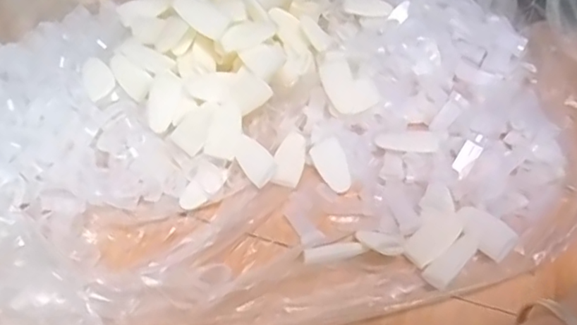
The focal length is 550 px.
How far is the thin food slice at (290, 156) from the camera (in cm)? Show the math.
Endpoints: (295, 132), (283, 185)
Actual size ≈ 4.3 cm
Apparent size = √((295 - 283)² + (185 - 132)²) = 54 px
Depth = focal length · actual size / apparent size = 550 · 4.3 / 54 = 43.8 cm
